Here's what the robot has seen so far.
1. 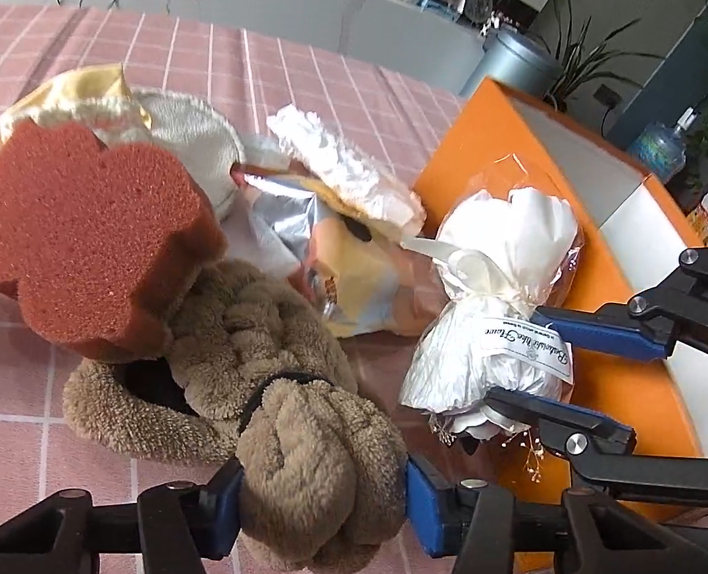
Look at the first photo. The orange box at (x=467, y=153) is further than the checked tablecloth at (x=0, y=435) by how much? approximately 6.8 in
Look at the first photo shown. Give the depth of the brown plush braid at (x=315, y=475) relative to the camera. approximately 4.9 in
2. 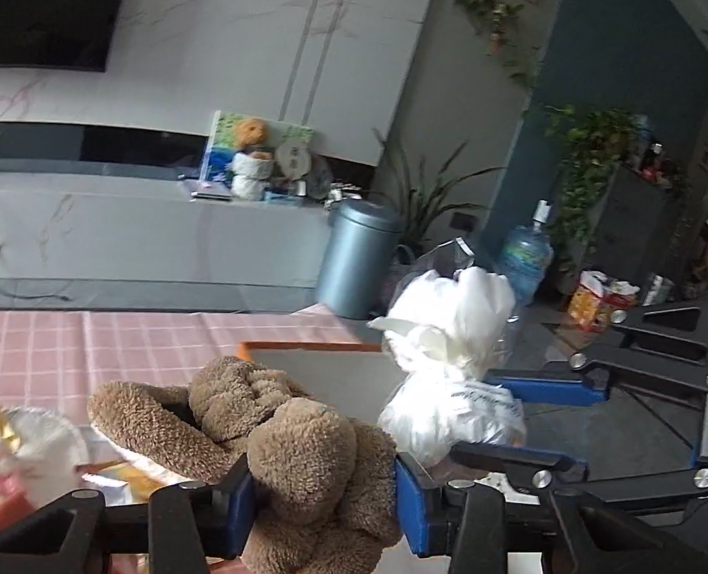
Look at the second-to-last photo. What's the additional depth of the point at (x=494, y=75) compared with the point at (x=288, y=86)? approximately 39.7 in
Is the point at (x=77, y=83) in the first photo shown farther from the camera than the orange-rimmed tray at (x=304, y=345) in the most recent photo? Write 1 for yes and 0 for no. 0
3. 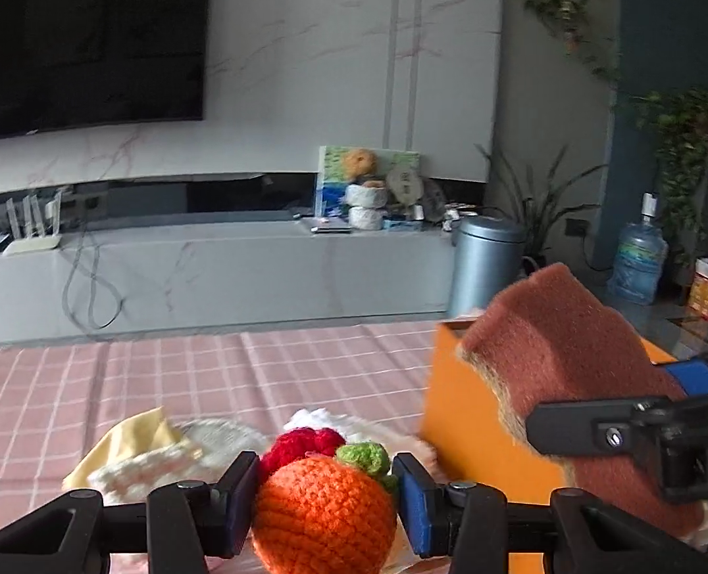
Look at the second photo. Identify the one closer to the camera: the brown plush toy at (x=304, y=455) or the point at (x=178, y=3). the brown plush toy at (x=304, y=455)
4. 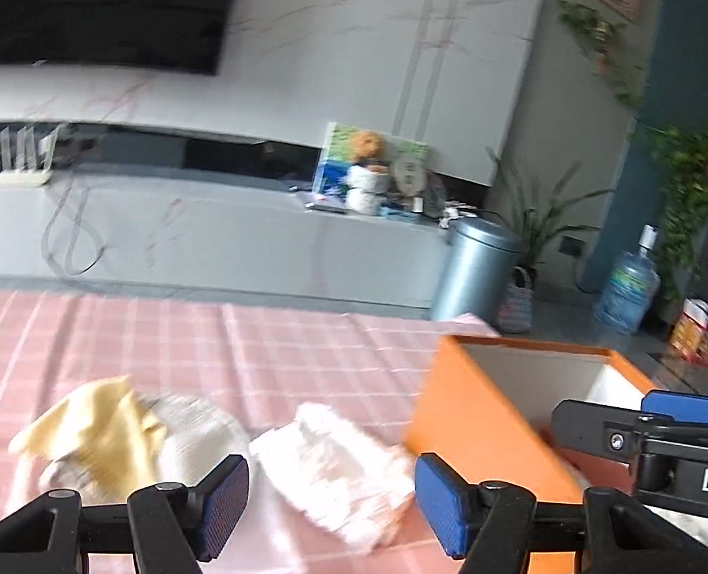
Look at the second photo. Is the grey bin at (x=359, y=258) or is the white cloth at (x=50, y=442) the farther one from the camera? the grey bin
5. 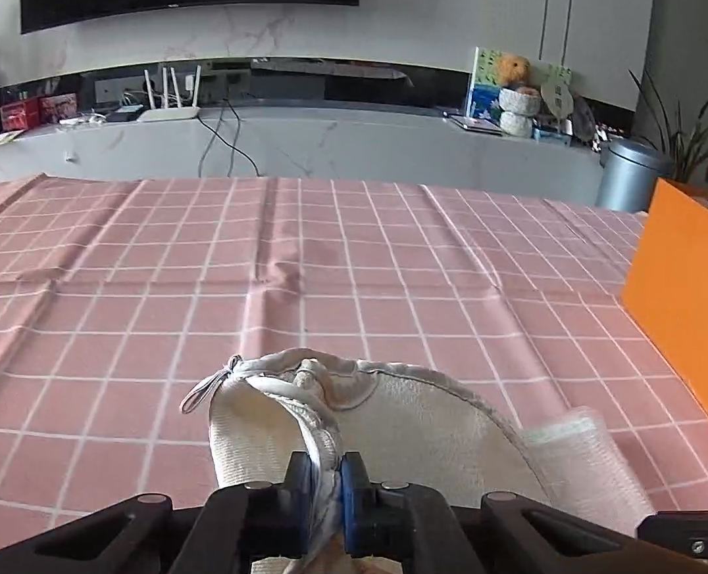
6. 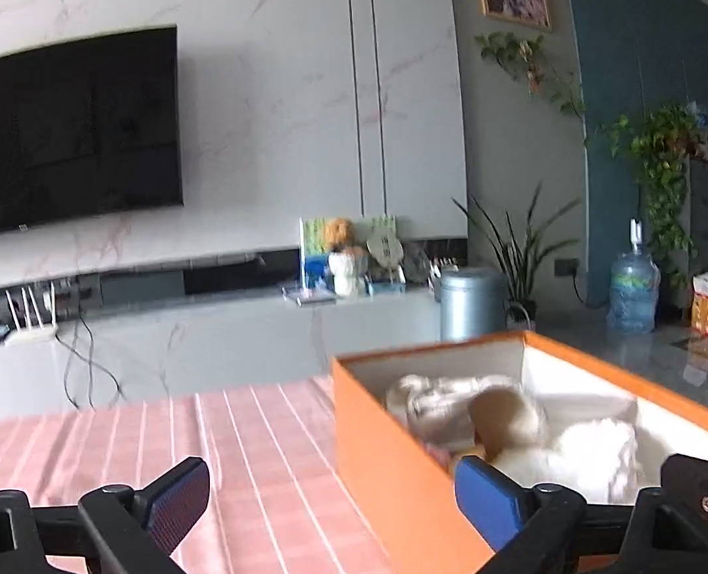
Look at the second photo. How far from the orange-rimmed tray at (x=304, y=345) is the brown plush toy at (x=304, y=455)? approximately 13.4 in
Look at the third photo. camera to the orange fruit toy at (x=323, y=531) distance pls approximately 4.2 in
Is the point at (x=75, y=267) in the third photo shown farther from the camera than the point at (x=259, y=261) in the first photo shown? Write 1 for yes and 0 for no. 1
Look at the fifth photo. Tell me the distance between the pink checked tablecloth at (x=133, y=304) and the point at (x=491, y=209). approximately 15.7 in
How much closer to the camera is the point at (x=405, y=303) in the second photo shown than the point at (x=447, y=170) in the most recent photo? 71.1 in
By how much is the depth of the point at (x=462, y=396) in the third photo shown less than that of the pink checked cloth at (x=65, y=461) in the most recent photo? 3.3 in
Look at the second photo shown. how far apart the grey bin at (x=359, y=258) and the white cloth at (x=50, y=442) approximately 55.5 in
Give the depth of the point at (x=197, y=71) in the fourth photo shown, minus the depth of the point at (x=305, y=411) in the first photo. 50.8 in
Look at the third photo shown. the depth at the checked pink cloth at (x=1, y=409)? approximately 16.1 in
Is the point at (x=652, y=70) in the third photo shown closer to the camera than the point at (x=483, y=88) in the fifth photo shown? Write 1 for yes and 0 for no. 0
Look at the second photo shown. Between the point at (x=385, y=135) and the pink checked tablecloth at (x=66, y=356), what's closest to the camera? the pink checked tablecloth at (x=66, y=356)
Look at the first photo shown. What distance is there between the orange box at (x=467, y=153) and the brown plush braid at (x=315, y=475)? approximately 10.4 in
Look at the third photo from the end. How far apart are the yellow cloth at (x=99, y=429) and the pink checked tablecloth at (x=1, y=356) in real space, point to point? approximately 7.0 in
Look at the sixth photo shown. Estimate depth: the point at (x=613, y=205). approximately 93.3 in
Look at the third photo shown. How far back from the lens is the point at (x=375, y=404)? approximately 19.4 in
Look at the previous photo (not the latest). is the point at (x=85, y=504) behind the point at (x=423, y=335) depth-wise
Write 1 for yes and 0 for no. 0
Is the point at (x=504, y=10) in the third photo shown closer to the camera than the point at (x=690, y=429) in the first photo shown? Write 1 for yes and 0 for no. 0
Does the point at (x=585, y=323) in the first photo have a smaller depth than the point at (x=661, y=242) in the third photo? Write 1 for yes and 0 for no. 1
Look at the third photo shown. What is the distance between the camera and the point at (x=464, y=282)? approximately 67.4 in
